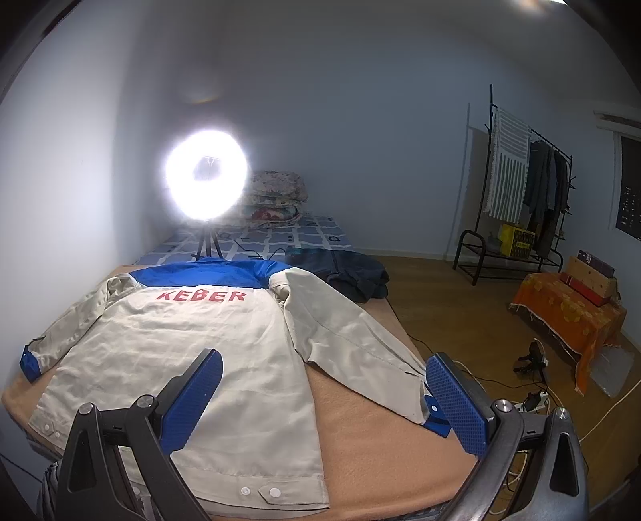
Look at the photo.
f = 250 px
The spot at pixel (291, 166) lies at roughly 62.8 inches from the camera.
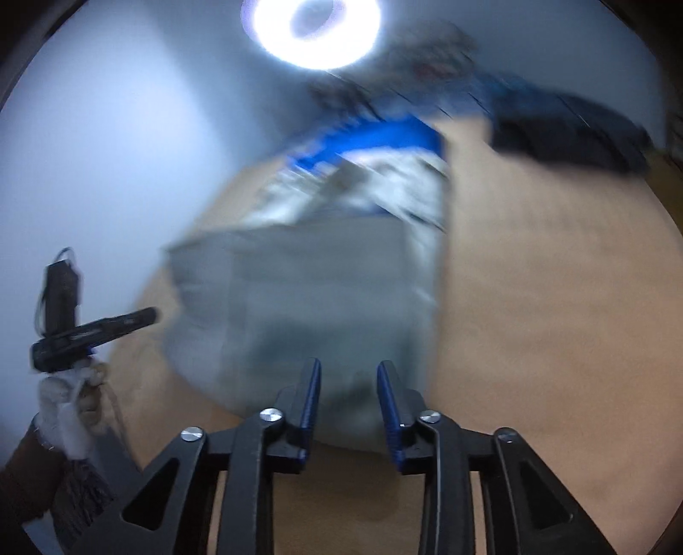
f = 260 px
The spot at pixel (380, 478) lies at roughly 5.4 inches from the camera.
